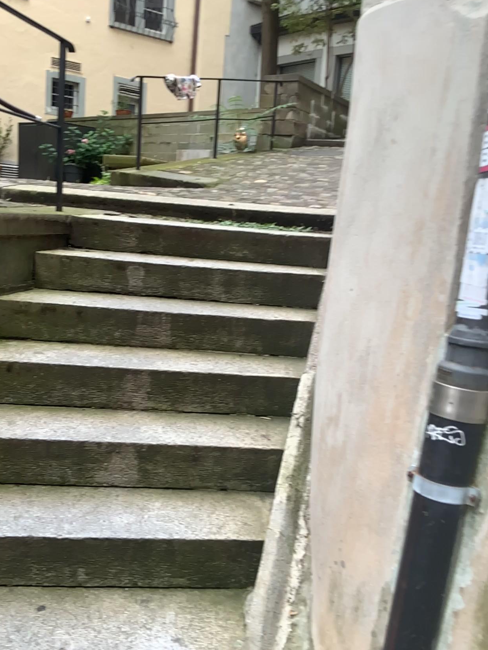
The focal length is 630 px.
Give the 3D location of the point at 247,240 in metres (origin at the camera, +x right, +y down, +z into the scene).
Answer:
(0.02, -0.48, 3.56)

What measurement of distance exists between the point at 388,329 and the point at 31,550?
1.28m

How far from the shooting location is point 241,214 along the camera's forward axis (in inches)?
151

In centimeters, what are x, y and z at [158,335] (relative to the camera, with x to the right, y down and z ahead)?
(-39, 5, 283)

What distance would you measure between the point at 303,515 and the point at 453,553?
0.63 m

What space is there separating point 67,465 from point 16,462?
0.17 metres

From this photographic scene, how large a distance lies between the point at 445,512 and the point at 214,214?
110 inches

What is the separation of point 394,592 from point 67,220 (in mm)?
2575

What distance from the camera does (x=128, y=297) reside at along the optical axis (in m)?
3.00

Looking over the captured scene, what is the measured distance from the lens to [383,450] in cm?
147

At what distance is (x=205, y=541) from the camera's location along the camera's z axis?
6.56ft

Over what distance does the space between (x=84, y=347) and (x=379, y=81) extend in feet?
5.39

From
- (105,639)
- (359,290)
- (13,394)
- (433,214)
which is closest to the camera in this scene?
(433,214)

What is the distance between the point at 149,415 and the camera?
247 centimetres

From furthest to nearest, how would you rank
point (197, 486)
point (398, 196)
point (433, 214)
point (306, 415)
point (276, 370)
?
point (276, 370) > point (197, 486) > point (306, 415) > point (398, 196) > point (433, 214)

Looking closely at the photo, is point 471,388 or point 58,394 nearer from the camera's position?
point 471,388

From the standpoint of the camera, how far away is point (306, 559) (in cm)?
172

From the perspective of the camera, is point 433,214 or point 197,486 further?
point 197,486

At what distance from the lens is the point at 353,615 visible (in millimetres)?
1495

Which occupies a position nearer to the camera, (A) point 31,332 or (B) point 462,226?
(B) point 462,226

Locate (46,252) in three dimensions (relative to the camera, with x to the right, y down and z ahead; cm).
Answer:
(-98, -36, 309)

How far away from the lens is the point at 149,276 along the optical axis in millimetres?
3178

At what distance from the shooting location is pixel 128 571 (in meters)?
1.96
